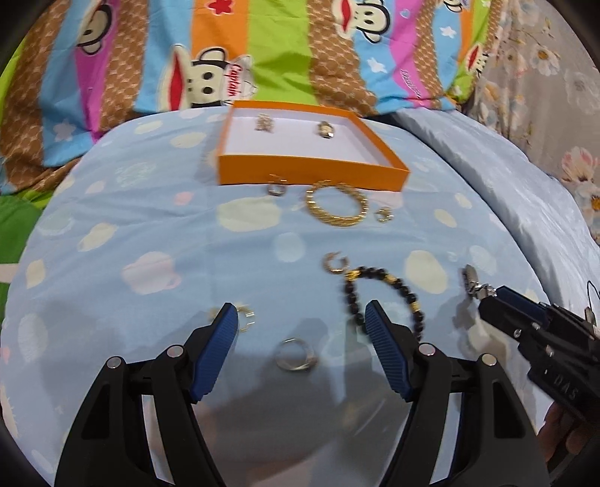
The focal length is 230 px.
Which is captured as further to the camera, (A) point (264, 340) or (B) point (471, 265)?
(B) point (471, 265)

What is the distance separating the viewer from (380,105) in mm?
456

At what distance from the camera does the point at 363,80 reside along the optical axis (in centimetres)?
46.1

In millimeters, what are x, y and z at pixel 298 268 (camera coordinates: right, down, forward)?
(-1, 18, 165)

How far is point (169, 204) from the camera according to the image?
18.5 cm

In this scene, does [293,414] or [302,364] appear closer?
[293,414]

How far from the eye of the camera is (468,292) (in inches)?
6.78

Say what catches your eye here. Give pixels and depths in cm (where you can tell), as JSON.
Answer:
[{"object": "box", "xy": [300, 171], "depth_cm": 21.4}, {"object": "earring", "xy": [246, 318], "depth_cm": 13.5}, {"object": "bead bracelet", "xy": [390, 295]}]

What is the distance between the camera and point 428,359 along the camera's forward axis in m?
0.066

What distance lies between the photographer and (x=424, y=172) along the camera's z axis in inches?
12.24

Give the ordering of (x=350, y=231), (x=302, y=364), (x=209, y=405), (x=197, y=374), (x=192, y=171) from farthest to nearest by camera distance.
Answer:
(x=192, y=171)
(x=350, y=231)
(x=302, y=364)
(x=209, y=405)
(x=197, y=374)

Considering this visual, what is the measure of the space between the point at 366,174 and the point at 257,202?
0.117 m

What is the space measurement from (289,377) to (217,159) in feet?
0.597

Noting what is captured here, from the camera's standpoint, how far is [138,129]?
0.281m

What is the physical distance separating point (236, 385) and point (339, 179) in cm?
20.3

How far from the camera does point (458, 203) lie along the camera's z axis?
10.82 inches

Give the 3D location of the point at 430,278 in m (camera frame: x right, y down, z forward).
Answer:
(0.114, 0.030, 0.176)

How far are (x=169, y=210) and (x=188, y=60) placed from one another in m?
0.379
